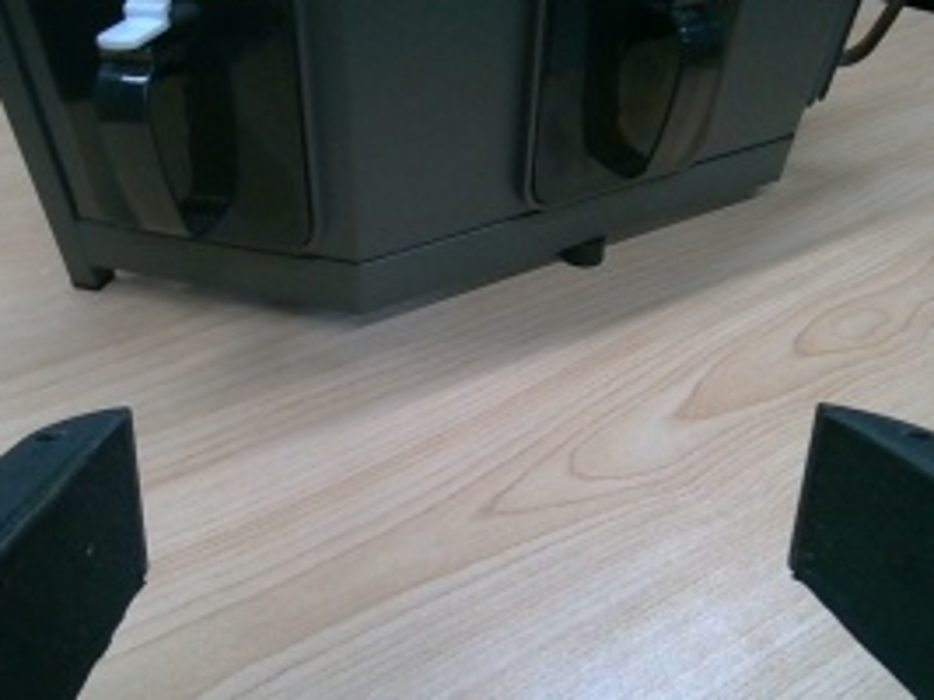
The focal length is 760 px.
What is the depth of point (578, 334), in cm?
22.8
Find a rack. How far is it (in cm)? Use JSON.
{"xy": [414, 134], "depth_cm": 19.7}
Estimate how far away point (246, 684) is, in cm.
14.6
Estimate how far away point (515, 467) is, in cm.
18.7
